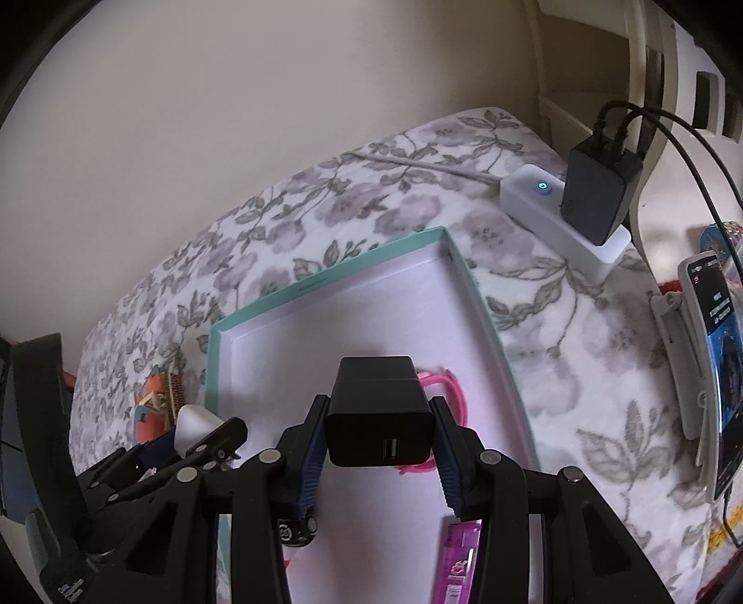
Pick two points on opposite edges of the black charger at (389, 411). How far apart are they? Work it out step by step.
True size ≈ 3.6 cm
Edge pixels: (327, 413), (430, 410)
Size in the image = √((430 − 327)² + (413 − 410)²) = 103 px
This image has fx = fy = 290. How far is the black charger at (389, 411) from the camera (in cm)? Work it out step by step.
Distance from the camera = focal length × true size ÷ size in the image = 290 × 3.6 ÷ 103 = 10.1 cm
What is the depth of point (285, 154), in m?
0.352
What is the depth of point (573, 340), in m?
0.161
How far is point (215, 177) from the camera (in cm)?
35.3
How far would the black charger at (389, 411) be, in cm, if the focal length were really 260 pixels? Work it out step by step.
Distance from the camera = focal length × true size ÷ size in the image = 260 × 3.6 ÷ 103 = 9.1 cm
